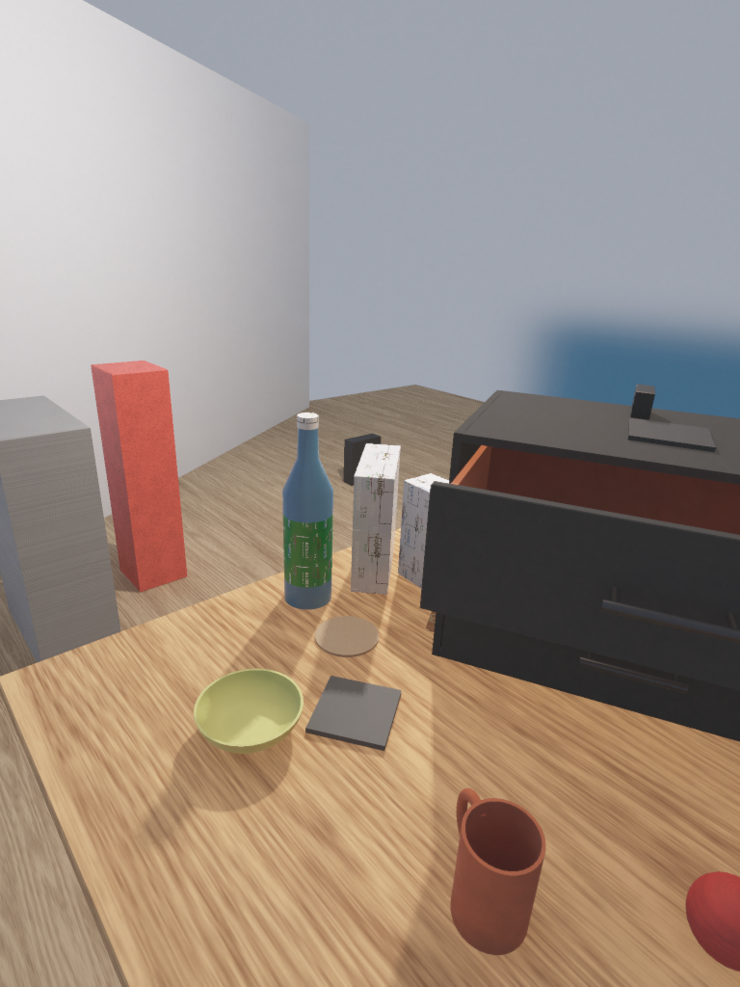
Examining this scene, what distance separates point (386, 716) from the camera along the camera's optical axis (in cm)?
68.5

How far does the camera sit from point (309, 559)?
2.833 feet

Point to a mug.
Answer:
(487, 890)

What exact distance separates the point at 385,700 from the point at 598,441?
0.403m

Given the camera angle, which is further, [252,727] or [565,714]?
[565,714]

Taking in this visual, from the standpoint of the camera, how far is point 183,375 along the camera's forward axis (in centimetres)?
382.5

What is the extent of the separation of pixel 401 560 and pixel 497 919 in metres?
0.590

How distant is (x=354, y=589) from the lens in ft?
3.108

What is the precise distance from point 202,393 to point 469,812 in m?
3.934

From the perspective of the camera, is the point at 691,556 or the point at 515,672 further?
the point at 515,672

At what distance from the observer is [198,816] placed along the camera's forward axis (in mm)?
562

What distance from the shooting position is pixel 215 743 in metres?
0.607

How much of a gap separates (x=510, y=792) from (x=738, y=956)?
0.710ft

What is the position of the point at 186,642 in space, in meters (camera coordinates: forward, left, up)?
(0.811, 0.259, -0.210)

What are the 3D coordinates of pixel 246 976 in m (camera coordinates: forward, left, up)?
(0.440, 0.095, -0.370)

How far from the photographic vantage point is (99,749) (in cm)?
63.3

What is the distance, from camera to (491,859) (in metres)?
0.508

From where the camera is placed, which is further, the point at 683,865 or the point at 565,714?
the point at 565,714
